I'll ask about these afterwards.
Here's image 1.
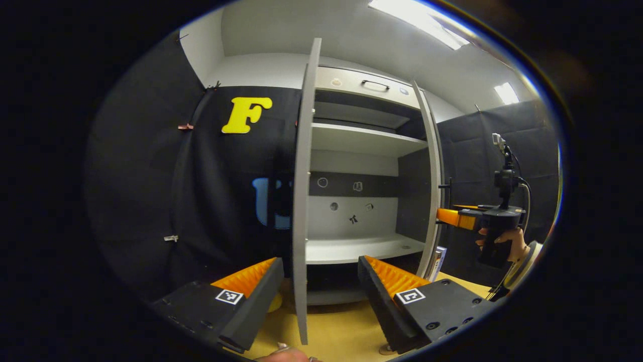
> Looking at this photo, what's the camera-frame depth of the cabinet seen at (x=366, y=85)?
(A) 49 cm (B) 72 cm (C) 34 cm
(A) 49 cm
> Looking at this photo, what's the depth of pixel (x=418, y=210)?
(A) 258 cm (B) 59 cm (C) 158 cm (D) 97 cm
(B) 59 cm
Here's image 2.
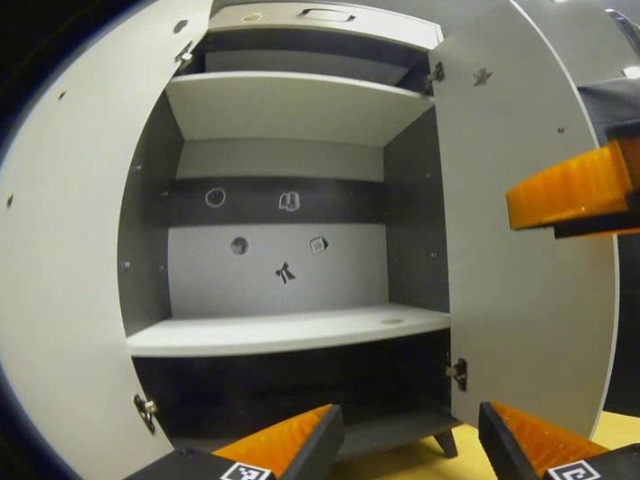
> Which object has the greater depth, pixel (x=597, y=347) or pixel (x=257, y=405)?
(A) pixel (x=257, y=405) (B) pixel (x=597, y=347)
(A) pixel (x=257, y=405)
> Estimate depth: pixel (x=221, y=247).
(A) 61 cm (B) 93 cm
(A) 61 cm
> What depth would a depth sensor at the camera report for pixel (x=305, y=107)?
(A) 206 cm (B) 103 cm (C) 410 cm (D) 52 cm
(D) 52 cm
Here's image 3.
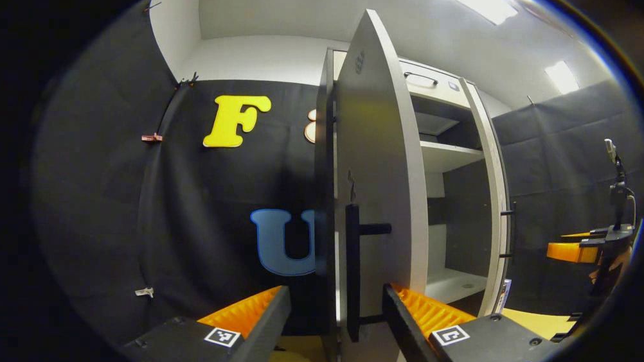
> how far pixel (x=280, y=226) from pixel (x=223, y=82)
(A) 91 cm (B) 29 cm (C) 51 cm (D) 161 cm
(A) 91 cm
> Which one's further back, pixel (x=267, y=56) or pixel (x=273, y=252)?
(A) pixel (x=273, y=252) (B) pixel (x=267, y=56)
(B) pixel (x=267, y=56)
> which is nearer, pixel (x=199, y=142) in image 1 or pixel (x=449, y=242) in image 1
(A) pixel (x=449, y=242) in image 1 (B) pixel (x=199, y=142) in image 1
(B) pixel (x=199, y=142) in image 1
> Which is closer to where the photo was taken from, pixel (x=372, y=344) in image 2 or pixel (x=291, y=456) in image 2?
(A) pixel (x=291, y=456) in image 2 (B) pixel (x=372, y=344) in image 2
(A) pixel (x=291, y=456) in image 2
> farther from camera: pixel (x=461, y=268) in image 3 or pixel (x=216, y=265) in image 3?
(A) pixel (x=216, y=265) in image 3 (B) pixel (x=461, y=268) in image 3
(A) pixel (x=216, y=265) in image 3
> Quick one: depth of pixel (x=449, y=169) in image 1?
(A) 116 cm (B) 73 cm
(A) 116 cm
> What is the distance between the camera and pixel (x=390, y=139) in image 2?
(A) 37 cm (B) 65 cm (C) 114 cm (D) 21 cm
(B) 65 cm
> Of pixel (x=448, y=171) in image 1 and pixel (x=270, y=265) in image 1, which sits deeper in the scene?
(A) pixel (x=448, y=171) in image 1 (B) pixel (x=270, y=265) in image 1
(A) pixel (x=448, y=171) in image 1
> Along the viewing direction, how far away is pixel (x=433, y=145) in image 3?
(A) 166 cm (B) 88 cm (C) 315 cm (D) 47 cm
(D) 47 cm
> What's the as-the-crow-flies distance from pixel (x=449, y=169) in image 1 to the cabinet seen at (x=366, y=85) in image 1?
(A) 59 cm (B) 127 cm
(B) 127 cm
